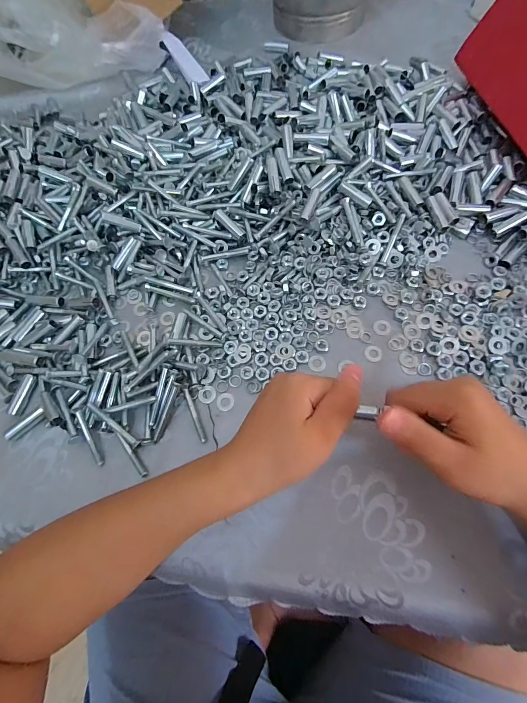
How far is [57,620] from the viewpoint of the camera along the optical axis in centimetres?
21.1

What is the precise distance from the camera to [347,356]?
31.3 cm

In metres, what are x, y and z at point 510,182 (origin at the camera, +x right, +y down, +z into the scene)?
(0.267, -0.182, 0.356)

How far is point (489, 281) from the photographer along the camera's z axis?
12.87 inches

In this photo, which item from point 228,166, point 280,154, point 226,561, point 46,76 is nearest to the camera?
point 226,561

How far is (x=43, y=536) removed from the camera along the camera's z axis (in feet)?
0.77

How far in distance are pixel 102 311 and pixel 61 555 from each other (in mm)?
225

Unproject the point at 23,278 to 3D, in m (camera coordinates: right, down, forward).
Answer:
(-0.268, -0.082, 0.370)

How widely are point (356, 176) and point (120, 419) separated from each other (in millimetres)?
351

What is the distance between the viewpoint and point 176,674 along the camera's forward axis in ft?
1.16

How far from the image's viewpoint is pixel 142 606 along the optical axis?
1.250 feet

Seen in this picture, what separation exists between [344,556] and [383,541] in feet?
0.10

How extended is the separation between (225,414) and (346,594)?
0.17m

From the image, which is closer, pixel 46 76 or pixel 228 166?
pixel 228 166

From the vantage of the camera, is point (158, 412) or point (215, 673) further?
point (215, 673)

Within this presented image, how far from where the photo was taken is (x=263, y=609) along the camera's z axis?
44.5 cm

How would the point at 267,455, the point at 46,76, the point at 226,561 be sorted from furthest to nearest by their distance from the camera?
1. the point at 46,76
2. the point at 226,561
3. the point at 267,455

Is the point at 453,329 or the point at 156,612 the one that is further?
the point at 156,612

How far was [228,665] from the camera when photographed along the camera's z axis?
0.37 m

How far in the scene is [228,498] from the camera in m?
0.21

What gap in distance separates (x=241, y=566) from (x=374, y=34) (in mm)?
752

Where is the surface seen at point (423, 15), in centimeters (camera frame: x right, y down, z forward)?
(25.7, -53.9, 53.1)

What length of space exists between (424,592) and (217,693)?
0.914ft
